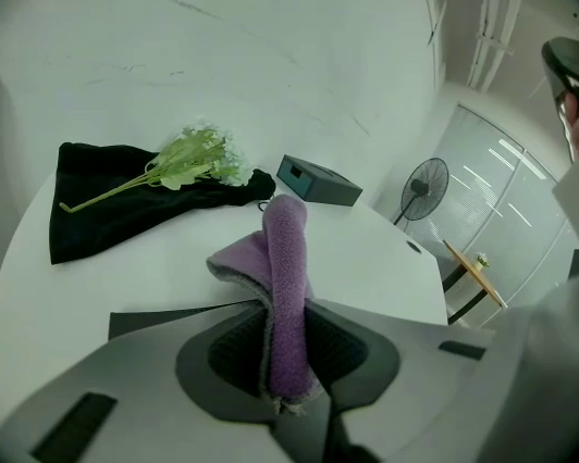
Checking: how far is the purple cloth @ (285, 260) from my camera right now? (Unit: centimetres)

9.7 centimetres

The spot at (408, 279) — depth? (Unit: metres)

0.289 metres

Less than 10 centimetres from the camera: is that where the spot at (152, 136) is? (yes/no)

no

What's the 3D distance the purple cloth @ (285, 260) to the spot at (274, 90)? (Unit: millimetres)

441 millimetres

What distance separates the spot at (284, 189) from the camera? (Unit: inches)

15.9 inches

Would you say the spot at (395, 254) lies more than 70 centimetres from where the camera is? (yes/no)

no

